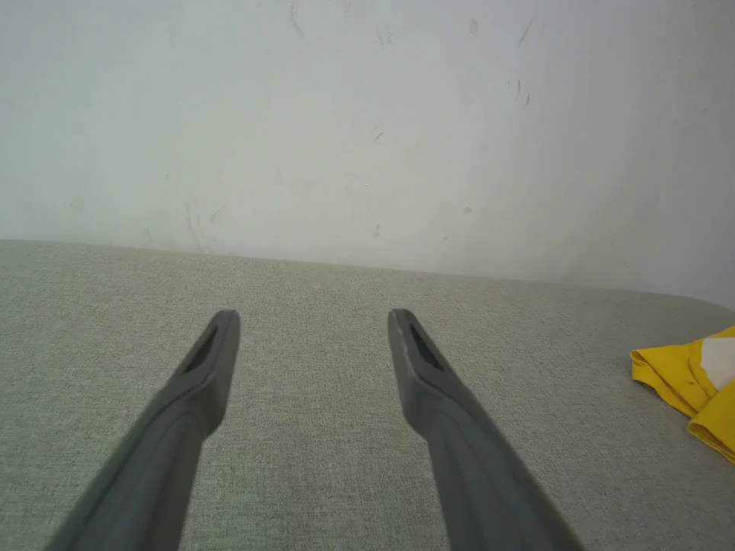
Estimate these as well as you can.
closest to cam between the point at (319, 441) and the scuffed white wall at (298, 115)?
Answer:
the point at (319, 441)
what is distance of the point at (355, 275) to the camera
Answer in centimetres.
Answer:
36.0cm
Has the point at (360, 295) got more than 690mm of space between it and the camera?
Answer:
no
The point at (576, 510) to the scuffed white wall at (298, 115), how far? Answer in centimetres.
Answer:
43.6cm
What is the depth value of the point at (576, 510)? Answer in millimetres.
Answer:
196mm
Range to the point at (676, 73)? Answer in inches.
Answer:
19.5in
